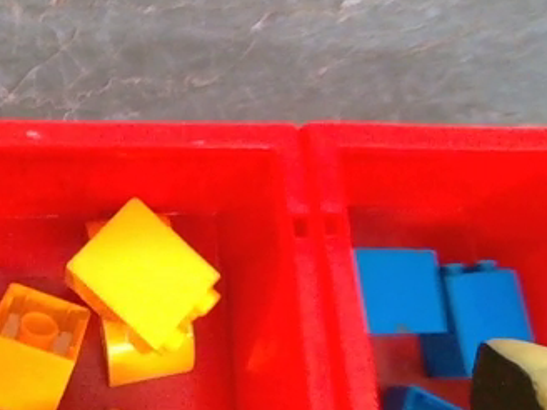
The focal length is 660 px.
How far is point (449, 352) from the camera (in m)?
0.256
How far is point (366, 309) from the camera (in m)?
0.244
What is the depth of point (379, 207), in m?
0.281
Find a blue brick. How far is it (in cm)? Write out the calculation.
Position in the image: (397, 279)
Edge pixels: (394, 248), (407, 332)
Span in pixels = sqrt((407 - 394)**2 + (332 - 248)**2) = 85 px
Physical span ~ 3.1 cm
Distance = focal length * physical span / span in pixels = 660 * 3.1 / 85 = 24.1 cm
